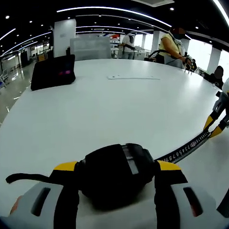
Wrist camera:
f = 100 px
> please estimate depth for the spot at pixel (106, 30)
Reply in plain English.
In camera coordinates, the spot at pixel (106, 30) has a depth of 5013 mm.
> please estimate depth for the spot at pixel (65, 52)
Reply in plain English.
In camera coordinates, the spot at pixel (65, 52) has a depth of 3730 mm.
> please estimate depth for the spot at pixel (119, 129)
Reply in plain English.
In camera coordinates, the spot at pixel (119, 129) has a depth of 224 mm.
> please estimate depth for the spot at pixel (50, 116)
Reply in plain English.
In camera coordinates, the spot at pixel (50, 116) has a depth of 243 mm.
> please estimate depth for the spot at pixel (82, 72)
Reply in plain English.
In camera coordinates, the spot at pixel (82, 72) has a depth of 542 mm.
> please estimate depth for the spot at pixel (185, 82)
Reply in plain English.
In camera coordinates, the spot at pixel (185, 82) has a depth of 617 mm.
